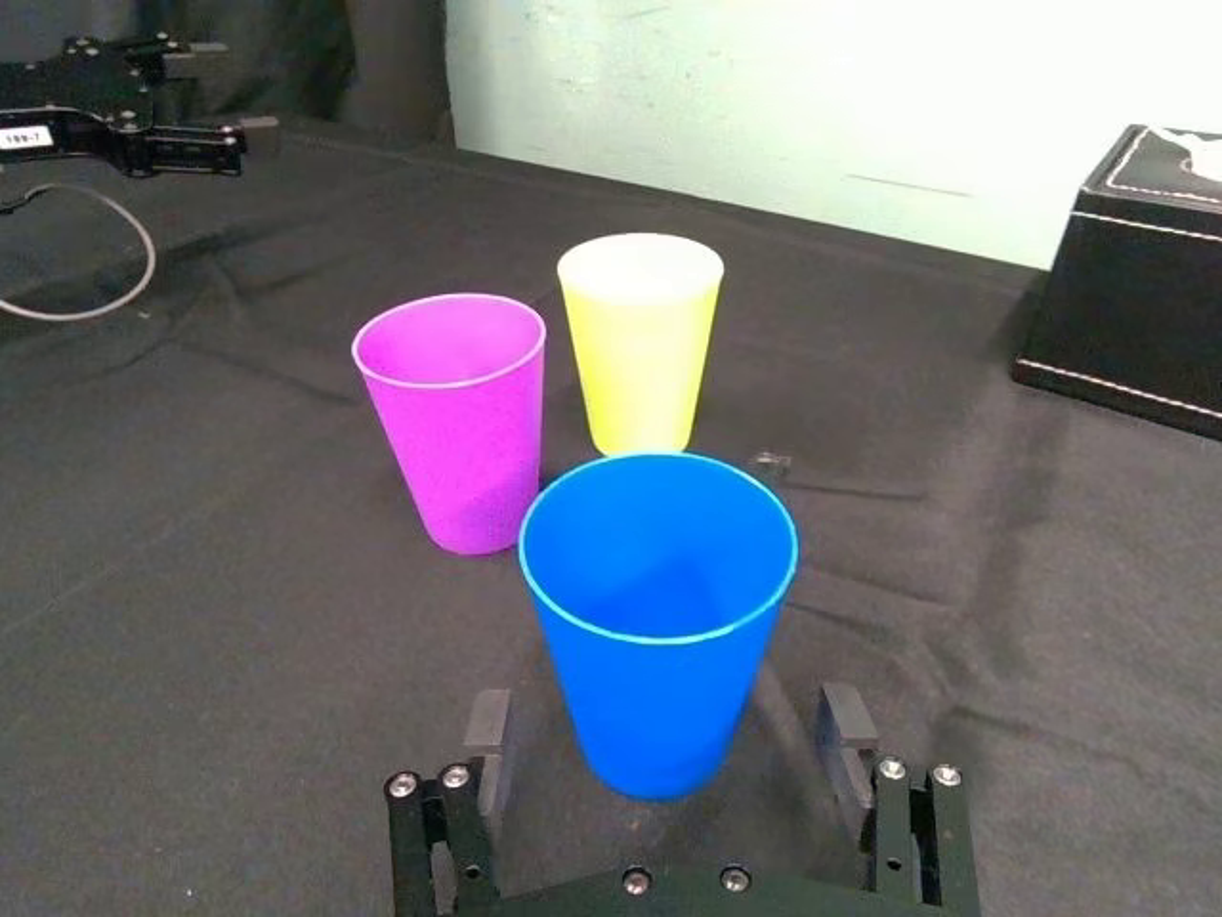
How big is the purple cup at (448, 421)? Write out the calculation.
Real size ≈ 9.4 cm
Endpoints: (448, 295), (448, 551)
Size in pixels = 551 − 295 = 256 px
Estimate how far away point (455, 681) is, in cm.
24.1
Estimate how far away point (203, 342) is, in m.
0.418
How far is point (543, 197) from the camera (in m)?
0.591
